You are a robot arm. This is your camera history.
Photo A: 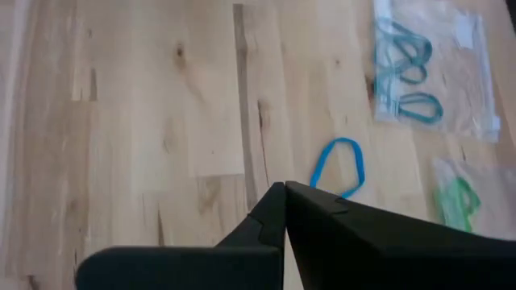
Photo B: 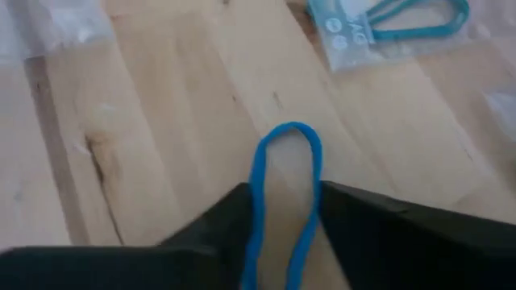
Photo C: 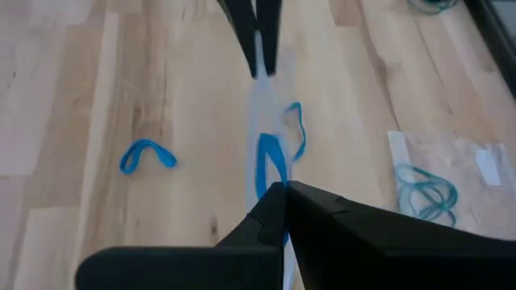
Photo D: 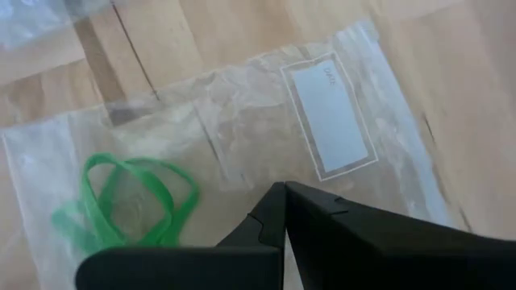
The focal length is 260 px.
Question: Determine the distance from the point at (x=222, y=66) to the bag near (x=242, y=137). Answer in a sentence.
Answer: The estimated distance from the bag near (x=242, y=137) to the point at (x=222, y=66) is 32 mm.

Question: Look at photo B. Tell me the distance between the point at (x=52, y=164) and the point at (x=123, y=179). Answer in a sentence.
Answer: The estimated distance from the point at (x=123, y=179) to the point at (x=52, y=164) is 27 mm.

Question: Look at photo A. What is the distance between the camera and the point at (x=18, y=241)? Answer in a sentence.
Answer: From the lens, the point at (x=18, y=241) is about 179 mm away.

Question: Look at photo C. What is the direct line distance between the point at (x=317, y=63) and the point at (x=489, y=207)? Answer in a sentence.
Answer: A string stretched from the point at (x=317, y=63) to the point at (x=489, y=207) would measure 259 mm.

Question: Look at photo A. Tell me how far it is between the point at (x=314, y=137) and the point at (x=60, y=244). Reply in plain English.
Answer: Straight-line distance, the point at (x=314, y=137) to the point at (x=60, y=244): 214 mm.

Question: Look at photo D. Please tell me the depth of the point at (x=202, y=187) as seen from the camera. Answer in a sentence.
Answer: The distance between the lens and the point at (x=202, y=187) is 110 mm.

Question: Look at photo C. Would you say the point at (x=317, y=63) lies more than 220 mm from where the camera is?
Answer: Yep.

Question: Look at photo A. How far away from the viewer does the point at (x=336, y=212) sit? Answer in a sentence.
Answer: The distance from the camera to the point at (x=336, y=212) is 66 mm.

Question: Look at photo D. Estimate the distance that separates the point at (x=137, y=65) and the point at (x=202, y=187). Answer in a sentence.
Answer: The point at (x=137, y=65) and the point at (x=202, y=187) sit about 58 mm from each other.

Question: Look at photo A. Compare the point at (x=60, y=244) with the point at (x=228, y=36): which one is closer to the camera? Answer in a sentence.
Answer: Comparing the point at (x=60, y=244) and the point at (x=228, y=36), the smaller distance from the camera belongs to the point at (x=60, y=244).

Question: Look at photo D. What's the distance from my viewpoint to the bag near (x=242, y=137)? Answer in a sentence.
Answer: The camera depth at the bag near (x=242, y=137) is 113 mm.

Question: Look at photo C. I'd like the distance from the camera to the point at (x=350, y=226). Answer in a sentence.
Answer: The camera depth at the point at (x=350, y=226) is 56 mm.

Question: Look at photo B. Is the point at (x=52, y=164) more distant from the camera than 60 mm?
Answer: Yep.

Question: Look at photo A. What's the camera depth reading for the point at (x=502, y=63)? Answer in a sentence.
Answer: From where the picture was taken, the point at (x=502, y=63) is about 313 mm away.

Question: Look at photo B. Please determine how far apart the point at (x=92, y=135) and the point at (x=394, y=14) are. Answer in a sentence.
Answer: The Euclidean distance from the point at (x=92, y=135) to the point at (x=394, y=14) measures 134 mm.

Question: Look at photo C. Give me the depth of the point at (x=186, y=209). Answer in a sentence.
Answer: The z-distance from the camera to the point at (x=186, y=209) is 259 mm.

